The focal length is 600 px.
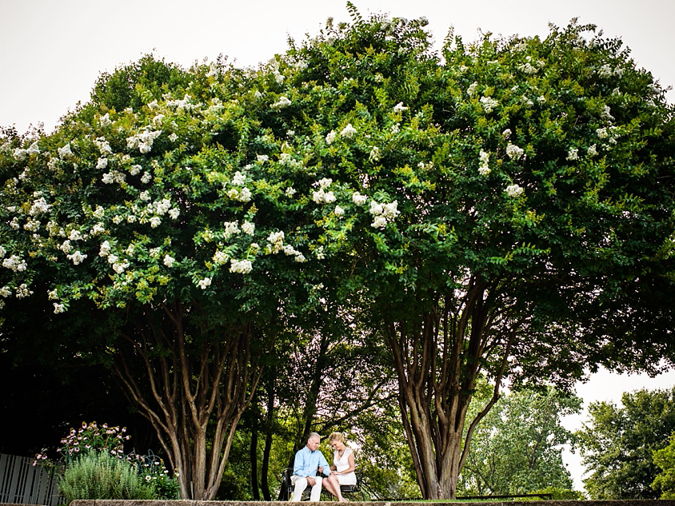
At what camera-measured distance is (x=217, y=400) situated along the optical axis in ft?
49.7

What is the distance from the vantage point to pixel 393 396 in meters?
21.2

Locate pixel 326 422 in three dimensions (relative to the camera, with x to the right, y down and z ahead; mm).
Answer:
(-403, 6296, 22435)

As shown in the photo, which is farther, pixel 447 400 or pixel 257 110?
pixel 447 400

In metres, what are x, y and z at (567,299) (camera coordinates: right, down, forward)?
(5.10, 1.03, 13.46)

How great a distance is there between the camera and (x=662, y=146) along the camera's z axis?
11637mm

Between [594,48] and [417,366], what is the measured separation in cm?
810

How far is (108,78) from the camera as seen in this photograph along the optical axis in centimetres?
1440

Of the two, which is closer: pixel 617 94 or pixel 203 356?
pixel 617 94

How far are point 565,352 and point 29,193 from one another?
13.6 metres

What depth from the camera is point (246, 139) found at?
11.1 m

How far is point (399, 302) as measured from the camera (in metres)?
12.3

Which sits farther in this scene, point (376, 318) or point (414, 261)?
point (376, 318)

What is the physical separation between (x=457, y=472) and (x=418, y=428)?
144cm

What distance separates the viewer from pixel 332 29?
43.6 ft

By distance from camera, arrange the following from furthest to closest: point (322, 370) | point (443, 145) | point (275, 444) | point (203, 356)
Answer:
point (275, 444)
point (322, 370)
point (203, 356)
point (443, 145)

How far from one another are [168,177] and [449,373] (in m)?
8.09

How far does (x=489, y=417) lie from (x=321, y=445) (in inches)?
597

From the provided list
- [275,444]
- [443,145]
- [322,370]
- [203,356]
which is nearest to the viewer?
[443,145]

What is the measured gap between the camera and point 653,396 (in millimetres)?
41012

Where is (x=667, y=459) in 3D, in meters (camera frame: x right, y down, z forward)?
(18.20, 11.39, 33.54)

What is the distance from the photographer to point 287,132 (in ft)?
38.1

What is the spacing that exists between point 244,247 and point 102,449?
411cm
